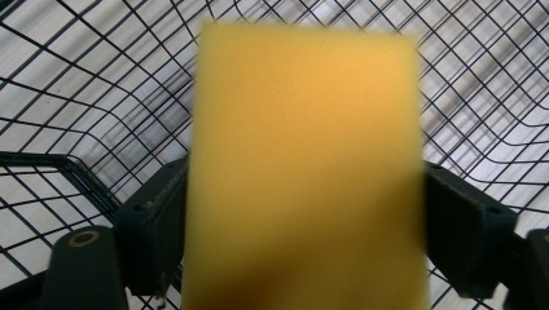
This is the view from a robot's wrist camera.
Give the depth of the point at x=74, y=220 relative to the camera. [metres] approx. 0.134m
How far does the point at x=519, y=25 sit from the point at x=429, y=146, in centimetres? approx. 8.0cm
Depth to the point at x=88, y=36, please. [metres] approx. 0.135m
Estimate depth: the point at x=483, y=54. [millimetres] approx. 144mm
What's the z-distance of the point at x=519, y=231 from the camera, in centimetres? approx. 14.3cm
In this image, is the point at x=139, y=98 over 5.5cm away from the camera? yes
